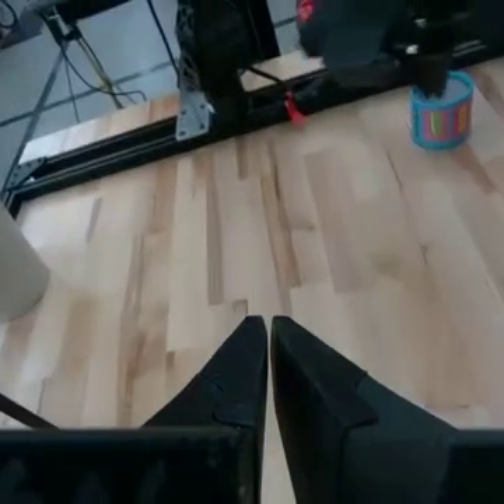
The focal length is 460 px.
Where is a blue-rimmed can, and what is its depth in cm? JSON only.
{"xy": [441, 114], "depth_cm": 48.1}
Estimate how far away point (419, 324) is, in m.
0.40
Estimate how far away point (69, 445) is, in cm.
3.5
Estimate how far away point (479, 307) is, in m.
0.39
